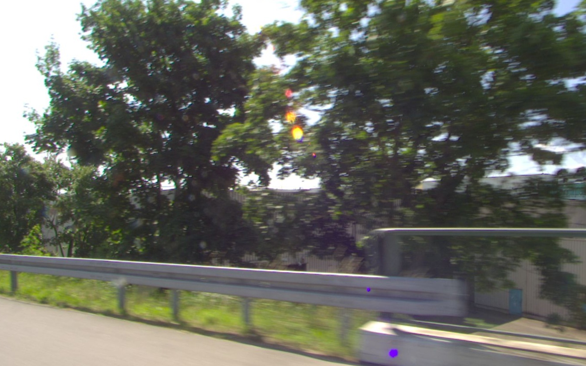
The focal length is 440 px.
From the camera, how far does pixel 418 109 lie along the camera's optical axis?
5912 millimetres

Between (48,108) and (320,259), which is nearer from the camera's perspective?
(320,259)

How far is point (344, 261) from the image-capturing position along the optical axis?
9.36 m

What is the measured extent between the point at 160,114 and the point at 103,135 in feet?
5.72

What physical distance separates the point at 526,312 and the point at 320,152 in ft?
102

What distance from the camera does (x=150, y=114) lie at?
1481cm

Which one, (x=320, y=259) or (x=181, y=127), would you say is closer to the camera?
(x=320, y=259)

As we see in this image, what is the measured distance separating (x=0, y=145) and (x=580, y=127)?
2217 centimetres

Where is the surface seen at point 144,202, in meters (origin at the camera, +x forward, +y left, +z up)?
(15.22, 4.95, -0.68)

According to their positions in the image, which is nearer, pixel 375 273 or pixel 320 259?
pixel 375 273

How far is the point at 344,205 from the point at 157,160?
6.67 m

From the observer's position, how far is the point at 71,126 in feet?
50.2

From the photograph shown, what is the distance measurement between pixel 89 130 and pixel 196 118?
365 cm

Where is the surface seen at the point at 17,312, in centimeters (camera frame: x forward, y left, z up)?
(686, 409, -189)

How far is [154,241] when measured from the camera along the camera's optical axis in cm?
1433

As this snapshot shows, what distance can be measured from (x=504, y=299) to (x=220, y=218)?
26687 mm

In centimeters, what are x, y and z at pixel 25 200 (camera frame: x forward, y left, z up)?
(2001, 1142, -78)

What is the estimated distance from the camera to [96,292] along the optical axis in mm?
8146

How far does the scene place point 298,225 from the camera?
10122 millimetres

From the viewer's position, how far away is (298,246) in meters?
11.0

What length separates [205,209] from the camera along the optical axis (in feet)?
48.2

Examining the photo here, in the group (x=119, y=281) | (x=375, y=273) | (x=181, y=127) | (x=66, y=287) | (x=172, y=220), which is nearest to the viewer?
(x=375, y=273)

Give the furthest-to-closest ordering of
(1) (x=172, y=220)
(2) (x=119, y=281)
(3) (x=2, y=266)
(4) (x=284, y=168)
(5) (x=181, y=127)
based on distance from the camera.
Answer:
(5) (x=181, y=127) → (1) (x=172, y=220) → (4) (x=284, y=168) → (3) (x=2, y=266) → (2) (x=119, y=281)
